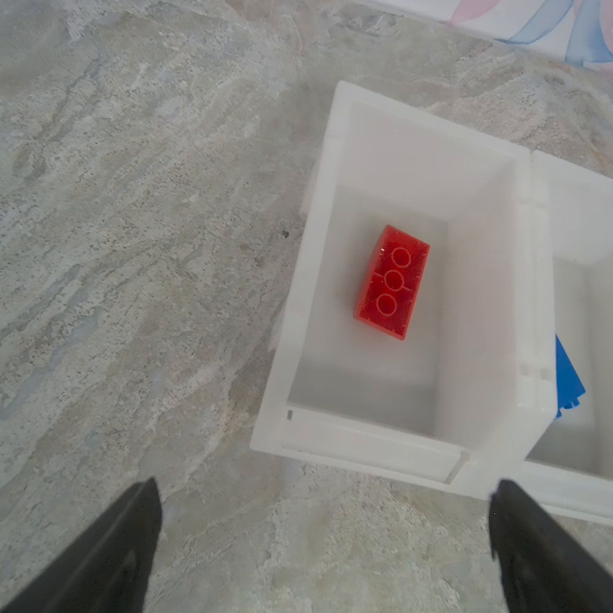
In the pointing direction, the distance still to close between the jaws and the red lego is 15 cm.
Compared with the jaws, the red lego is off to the right.
